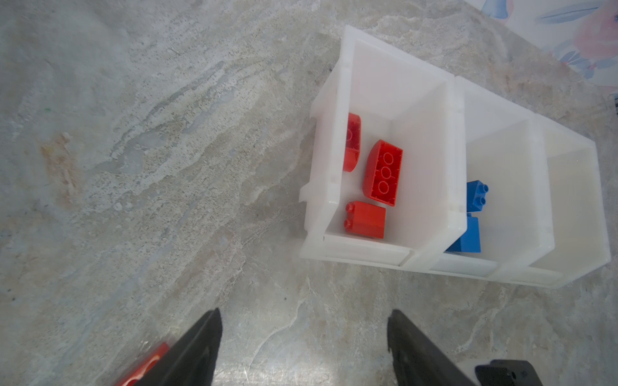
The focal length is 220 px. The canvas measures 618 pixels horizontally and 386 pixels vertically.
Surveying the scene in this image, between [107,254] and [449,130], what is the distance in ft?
1.002

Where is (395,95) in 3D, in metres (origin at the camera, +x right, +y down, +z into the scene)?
(0.098, -0.103, 0.235)

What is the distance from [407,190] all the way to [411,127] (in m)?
0.067

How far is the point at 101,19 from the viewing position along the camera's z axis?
19.5 cm

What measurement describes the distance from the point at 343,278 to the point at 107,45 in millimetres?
303

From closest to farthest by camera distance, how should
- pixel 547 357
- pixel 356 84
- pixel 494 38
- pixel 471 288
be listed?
1. pixel 356 84
2. pixel 471 288
3. pixel 547 357
4. pixel 494 38

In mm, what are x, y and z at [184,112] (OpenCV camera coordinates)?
(-113, -75, 206)

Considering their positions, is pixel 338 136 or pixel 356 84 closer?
pixel 338 136

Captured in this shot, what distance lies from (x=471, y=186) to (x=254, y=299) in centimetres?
27.3

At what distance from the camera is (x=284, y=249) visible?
0.216 m

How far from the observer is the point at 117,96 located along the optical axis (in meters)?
0.190

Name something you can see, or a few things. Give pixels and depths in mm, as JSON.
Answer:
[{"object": "joined white plastic bins", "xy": [325, 160], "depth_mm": 169}]

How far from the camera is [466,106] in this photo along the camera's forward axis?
23.5 centimetres

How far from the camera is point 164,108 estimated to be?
0.658ft

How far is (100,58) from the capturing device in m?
0.191

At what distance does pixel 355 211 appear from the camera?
8.91 inches

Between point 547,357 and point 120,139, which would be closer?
point 120,139

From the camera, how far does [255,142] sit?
22.2 cm
